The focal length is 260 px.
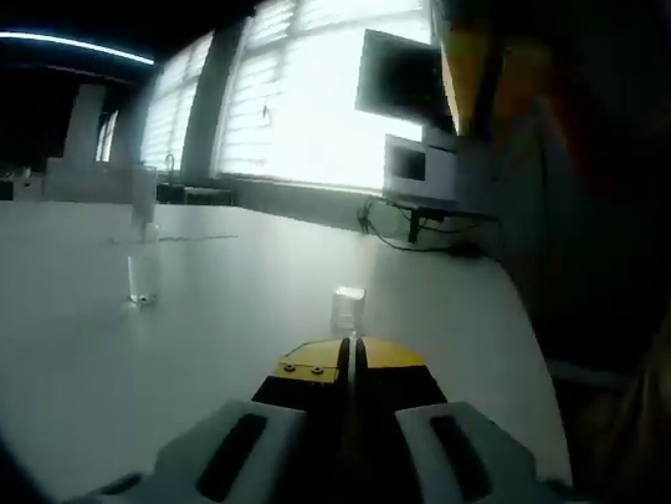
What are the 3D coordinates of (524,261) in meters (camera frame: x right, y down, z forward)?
(0.811, 0.067, 0.924)

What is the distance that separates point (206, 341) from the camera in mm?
170

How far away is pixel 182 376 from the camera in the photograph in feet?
0.413

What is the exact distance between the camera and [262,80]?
5.525 feet

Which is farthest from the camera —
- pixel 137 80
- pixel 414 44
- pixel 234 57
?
pixel 137 80

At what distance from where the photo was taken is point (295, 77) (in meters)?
1.528

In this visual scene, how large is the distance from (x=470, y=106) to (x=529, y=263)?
3.827ft

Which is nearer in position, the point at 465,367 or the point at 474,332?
the point at 465,367

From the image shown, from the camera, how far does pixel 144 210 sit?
0.181m

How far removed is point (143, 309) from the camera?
0.601 feet

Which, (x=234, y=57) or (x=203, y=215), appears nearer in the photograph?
(x=203, y=215)

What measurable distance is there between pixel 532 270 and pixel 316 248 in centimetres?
96.5

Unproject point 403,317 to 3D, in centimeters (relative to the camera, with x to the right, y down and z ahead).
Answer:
(6.9, 6.9, 26.2)

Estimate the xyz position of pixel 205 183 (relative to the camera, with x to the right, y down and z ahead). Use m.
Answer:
(-1.148, -0.574, 2.068)

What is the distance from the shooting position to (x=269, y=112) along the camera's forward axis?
1.669 m

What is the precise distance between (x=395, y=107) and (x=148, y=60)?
13.093 feet

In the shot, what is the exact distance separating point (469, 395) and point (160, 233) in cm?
56.0

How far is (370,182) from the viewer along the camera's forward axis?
135.2 centimetres

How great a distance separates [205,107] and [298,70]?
1167 millimetres

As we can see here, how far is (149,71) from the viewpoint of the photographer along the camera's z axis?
108.19 inches

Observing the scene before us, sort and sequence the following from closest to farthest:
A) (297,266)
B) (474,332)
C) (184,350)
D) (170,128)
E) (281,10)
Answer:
(184,350) → (474,332) → (297,266) → (281,10) → (170,128)

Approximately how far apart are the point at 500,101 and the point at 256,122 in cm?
201.4

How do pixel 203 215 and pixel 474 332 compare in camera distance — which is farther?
pixel 203 215
